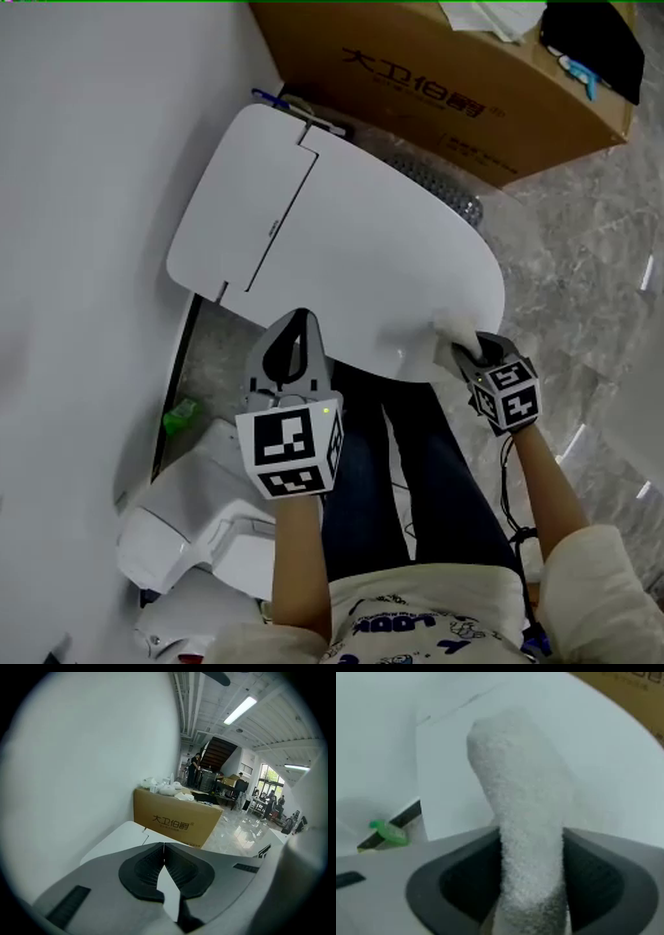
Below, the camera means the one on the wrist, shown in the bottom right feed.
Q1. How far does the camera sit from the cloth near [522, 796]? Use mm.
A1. 108 mm.

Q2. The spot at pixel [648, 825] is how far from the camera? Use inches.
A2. 6.1 in.

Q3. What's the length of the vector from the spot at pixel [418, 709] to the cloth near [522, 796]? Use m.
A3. 0.540 m.

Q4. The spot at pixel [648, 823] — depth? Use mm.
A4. 154 mm.

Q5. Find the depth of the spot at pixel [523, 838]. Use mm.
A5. 105 mm.

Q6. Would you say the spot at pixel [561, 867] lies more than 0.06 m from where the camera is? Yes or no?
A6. Yes.

